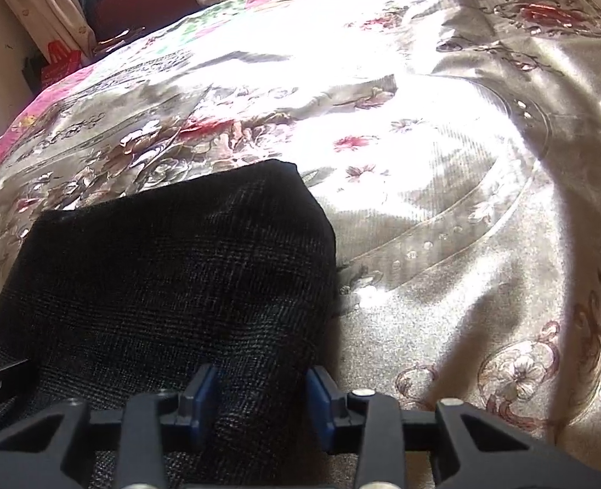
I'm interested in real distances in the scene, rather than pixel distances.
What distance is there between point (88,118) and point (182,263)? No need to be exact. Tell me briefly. Between point (88,118) and point (182,263), the distance is 60 cm.
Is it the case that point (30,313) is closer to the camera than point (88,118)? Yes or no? yes
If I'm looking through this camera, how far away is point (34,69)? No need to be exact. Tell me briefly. Along the camera's viewing axis, point (34,69) is 204 cm out.
